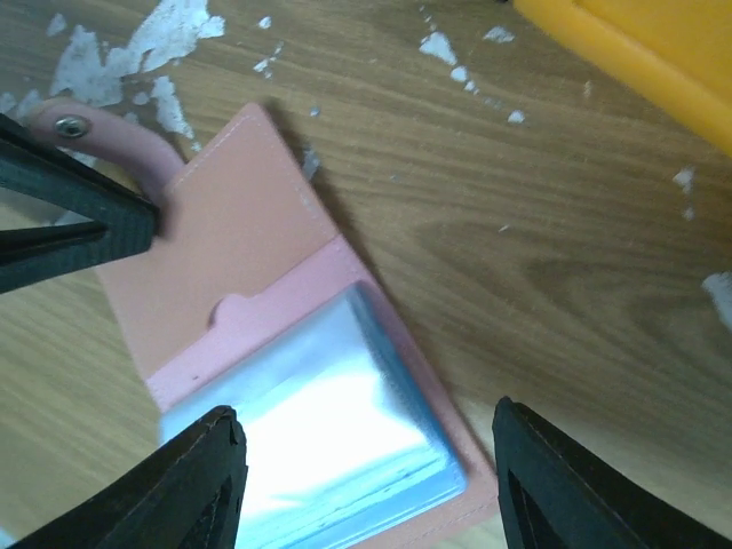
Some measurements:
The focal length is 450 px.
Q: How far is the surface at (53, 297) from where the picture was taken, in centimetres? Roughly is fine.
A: Around 20 centimetres.
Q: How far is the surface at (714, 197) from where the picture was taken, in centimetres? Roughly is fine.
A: Around 12 centimetres.
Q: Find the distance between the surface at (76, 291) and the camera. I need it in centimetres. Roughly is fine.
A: Around 20 centimetres.
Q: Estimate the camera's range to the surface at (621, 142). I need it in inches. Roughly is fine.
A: Around 5 inches.
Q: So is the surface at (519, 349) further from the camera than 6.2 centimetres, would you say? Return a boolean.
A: True
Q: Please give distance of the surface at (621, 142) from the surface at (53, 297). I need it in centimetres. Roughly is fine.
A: Around 24 centimetres.
